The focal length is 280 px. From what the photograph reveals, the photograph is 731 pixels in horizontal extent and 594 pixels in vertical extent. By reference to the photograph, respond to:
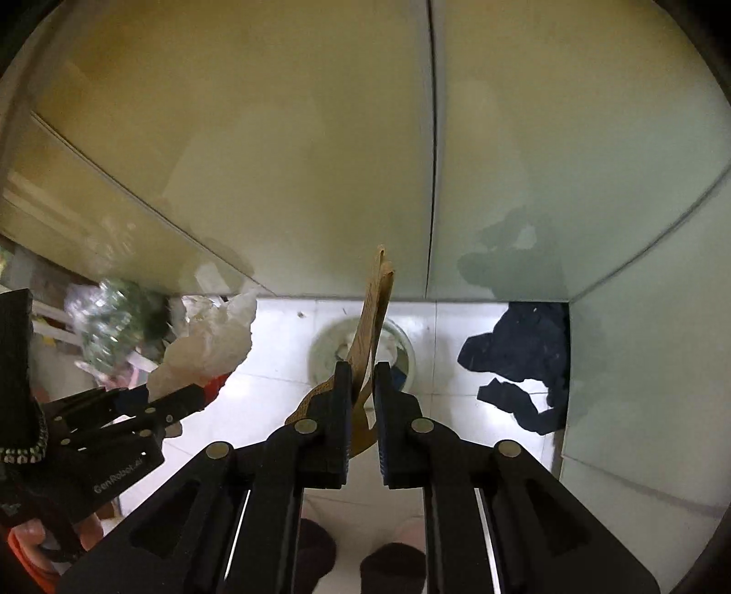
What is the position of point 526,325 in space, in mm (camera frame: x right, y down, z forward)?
(333, 51, 504)

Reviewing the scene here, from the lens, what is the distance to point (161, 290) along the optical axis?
23.21 inches

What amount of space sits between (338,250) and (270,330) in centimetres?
35.7

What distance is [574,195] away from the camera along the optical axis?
0.218 metres

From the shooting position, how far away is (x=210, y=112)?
0.147 m

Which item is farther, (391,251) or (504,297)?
(504,297)

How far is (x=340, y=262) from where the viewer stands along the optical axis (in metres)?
0.425

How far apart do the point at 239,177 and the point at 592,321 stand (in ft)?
1.649

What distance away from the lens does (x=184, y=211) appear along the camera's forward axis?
0.269 m

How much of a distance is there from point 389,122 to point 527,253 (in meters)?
0.300

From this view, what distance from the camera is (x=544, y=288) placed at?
0.494m

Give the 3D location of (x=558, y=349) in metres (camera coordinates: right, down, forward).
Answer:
(0.400, 0.101, 0.469)

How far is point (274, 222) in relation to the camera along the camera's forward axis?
0.308 metres

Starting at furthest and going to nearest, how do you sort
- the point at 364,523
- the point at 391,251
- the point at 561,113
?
1. the point at 364,523
2. the point at 391,251
3. the point at 561,113

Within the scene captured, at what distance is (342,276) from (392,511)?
497mm

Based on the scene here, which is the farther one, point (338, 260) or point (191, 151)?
point (338, 260)

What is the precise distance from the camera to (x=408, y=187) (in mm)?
247

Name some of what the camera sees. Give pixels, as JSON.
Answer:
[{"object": "pale green wall", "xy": [640, 205]}]
